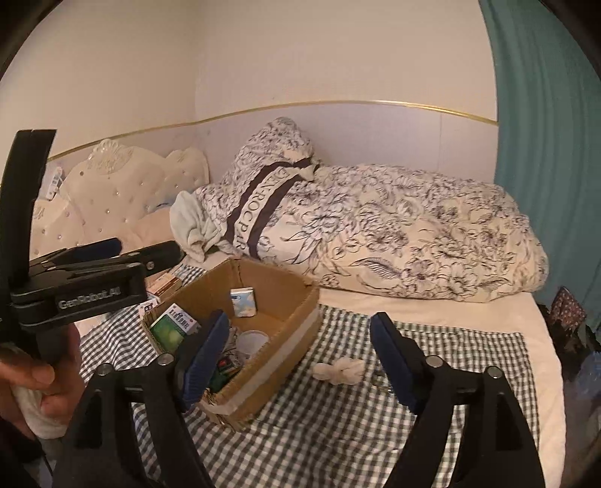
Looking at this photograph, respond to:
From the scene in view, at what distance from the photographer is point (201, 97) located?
1432mm

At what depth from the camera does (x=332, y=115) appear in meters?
1.125

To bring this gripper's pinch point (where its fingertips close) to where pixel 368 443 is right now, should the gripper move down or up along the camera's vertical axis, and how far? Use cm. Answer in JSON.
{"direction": "down", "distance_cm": 25.6}

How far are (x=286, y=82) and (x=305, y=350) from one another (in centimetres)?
141.8

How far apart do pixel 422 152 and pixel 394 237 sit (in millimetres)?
744

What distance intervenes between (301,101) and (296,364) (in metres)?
1.339

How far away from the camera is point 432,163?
100.0 centimetres

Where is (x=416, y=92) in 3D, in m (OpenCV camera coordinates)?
(0.589, -0.816, 0.862)

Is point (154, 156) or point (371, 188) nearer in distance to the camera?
point (371, 188)

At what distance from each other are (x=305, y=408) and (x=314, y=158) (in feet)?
3.346

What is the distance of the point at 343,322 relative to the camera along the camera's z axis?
51.8 centimetres

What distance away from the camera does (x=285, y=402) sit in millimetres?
346

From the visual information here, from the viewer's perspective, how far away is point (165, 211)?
0.858 meters

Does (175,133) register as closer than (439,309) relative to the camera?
No

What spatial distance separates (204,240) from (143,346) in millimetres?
454

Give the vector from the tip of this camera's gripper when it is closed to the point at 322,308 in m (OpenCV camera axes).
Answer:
(0.054, 0.102, 0.435)

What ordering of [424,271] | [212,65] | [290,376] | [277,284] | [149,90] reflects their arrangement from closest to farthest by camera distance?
[290,376], [277,284], [424,271], [149,90], [212,65]

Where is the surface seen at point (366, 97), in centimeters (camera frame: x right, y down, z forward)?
(35.3, -82.0, 99.5)

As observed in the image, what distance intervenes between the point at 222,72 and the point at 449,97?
1509mm

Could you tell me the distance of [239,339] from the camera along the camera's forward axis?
37.4cm

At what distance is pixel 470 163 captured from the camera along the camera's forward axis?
0.890 meters

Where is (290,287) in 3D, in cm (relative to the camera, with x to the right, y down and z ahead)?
(-1.8, 7.0, 46.2)

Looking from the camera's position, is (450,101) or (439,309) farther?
(450,101)

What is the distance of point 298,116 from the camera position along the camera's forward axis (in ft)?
3.962

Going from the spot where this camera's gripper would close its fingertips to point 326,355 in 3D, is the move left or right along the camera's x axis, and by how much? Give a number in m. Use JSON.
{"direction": "right", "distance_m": 0.054}

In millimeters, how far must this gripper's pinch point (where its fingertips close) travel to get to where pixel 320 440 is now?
296

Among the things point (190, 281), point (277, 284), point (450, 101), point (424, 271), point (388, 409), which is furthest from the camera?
point (450, 101)
